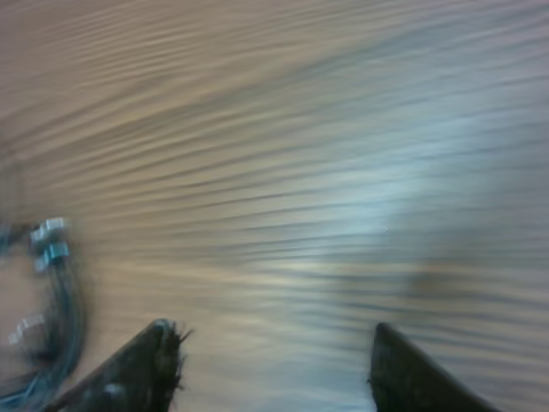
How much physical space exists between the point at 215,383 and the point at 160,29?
22.2 centimetres

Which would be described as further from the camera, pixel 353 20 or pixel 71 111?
pixel 71 111

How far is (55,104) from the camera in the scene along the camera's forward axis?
266 mm

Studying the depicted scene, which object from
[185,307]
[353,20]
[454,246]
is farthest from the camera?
[185,307]

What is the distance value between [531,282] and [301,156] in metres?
0.124

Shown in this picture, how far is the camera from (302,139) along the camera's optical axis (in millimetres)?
203

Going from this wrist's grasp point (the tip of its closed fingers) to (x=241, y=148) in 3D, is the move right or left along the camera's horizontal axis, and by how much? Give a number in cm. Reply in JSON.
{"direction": "left", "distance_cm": 2.0}

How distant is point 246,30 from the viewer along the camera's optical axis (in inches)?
8.56

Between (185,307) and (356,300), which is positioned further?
(185,307)

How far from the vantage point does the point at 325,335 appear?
195 mm

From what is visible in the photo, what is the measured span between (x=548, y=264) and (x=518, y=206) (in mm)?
28

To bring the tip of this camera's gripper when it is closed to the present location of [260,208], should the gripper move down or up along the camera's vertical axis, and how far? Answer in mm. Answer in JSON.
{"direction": "up", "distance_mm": 33}

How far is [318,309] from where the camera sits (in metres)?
0.196

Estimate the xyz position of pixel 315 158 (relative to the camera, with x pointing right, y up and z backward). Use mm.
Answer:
(22, 26, -200)

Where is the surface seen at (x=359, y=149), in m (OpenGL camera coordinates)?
(0.044, 0.030, -0.193)

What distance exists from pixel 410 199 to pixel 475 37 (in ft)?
0.275

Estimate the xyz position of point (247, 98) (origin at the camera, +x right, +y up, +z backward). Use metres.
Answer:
(-0.015, 0.062, -0.215)

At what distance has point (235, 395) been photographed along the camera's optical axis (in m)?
0.211

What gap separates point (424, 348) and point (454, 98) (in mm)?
122

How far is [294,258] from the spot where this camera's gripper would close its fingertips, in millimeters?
108

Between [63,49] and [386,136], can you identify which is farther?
[63,49]

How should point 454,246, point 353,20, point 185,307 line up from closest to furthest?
1. point 454,246
2. point 353,20
3. point 185,307

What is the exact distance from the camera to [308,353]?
197 mm

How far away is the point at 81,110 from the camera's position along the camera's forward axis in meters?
0.258

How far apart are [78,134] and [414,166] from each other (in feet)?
0.725

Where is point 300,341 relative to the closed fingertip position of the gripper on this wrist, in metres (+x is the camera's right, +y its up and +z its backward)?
(0.013, -0.038, -0.104)

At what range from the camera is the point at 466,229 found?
0.174 m
